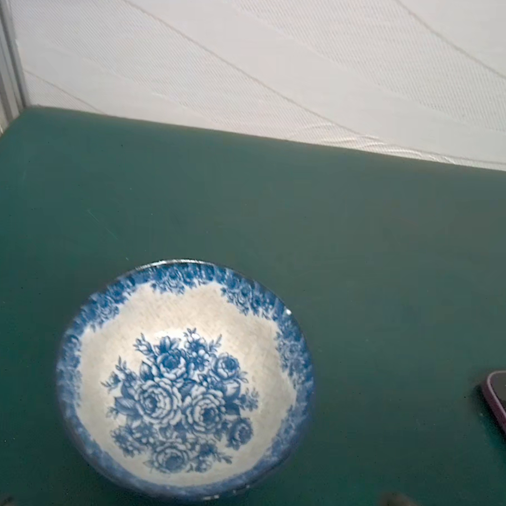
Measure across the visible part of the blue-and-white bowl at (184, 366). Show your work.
Physical span: about 11.3 cm
Edge pixels: (58, 362), (311, 398)
Apparent span = sqrt((311 - 58)^2 + (398 - 362)^2) = 256 px
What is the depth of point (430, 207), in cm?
35.8
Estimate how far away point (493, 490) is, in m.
0.200
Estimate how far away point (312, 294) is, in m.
0.279
